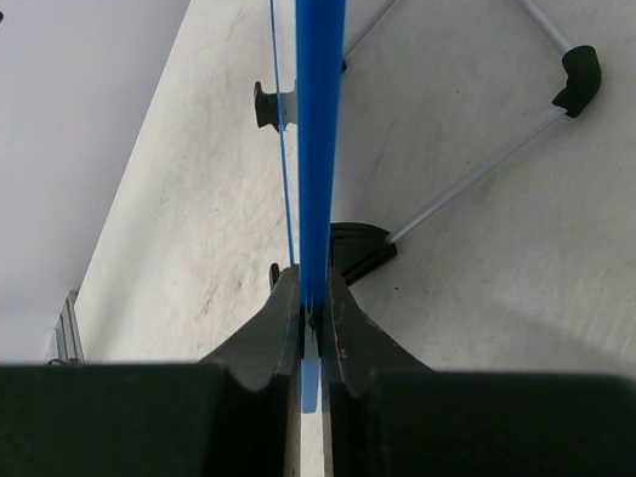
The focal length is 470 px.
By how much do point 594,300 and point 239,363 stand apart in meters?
0.125

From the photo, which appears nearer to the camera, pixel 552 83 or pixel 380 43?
pixel 552 83

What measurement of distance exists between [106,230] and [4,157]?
18.1cm

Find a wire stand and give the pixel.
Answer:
(580,79)

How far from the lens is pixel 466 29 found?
0.228 metres

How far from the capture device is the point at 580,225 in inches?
6.32

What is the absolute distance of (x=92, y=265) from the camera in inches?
29.71

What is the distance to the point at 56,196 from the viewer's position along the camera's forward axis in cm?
75.6

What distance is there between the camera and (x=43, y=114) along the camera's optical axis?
2.337ft

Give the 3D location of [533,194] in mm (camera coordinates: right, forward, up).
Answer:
(81, 178, 17)

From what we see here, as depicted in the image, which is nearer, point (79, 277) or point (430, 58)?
point (430, 58)

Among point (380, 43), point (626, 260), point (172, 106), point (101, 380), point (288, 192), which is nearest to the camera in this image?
point (101, 380)

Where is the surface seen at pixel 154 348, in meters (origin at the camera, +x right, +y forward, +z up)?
(-0.151, 0.437, -0.102)

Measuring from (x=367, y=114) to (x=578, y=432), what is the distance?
0.849ft

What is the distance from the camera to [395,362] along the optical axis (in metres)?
0.080

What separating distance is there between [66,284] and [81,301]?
3.44 inches

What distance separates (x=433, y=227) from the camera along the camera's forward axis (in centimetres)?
21.3

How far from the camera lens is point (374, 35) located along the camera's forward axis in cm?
29.0
